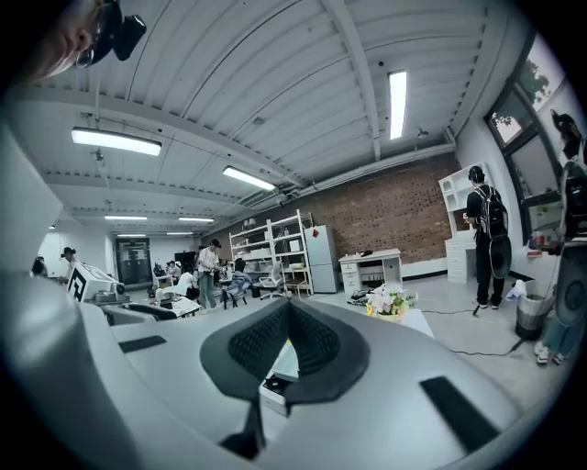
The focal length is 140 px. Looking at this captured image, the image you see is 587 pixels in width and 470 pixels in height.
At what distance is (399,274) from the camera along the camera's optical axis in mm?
2286

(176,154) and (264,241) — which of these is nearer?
(176,154)

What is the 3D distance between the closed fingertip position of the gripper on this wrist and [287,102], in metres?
2.10

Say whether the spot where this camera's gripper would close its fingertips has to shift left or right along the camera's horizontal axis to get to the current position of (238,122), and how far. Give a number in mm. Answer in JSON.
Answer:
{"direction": "left", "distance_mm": 702}

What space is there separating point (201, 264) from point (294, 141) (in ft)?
10.06

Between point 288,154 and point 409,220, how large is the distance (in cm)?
291.0

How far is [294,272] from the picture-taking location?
3397 mm

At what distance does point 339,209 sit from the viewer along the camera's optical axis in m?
3.32

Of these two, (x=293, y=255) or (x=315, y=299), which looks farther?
(x=293, y=255)

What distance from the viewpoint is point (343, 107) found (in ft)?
4.91

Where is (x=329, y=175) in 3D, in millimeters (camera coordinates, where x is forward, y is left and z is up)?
(3572, -1062, 1525)

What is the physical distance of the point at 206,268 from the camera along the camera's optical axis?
2.67 meters

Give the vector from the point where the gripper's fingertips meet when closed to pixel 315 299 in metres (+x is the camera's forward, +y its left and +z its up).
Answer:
(2.629, -0.518, -1.387)

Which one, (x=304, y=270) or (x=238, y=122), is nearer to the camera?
(x=238, y=122)

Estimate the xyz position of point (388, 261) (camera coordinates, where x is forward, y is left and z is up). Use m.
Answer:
(2.575, -2.080, -0.632)

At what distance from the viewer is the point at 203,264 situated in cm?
264.6

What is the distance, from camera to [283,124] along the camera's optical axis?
1734mm

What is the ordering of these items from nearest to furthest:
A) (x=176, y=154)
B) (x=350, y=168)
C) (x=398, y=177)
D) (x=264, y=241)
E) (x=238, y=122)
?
1. (x=238, y=122)
2. (x=176, y=154)
3. (x=398, y=177)
4. (x=350, y=168)
5. (x=264, y=241)

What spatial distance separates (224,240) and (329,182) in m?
4.79

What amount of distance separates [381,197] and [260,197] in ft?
10.31

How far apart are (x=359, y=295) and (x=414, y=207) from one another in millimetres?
2208

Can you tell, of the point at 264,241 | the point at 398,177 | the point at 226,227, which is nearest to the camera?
the point at 398,177

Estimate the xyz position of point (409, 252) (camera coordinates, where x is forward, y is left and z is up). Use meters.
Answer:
(2.481, -2.597, -0.468)

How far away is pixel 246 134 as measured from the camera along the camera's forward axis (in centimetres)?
180.2

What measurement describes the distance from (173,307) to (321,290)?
2750 mm

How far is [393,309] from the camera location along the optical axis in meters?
0.46

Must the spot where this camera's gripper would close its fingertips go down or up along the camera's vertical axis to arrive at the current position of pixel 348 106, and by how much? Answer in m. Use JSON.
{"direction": "up", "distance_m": 1.799}
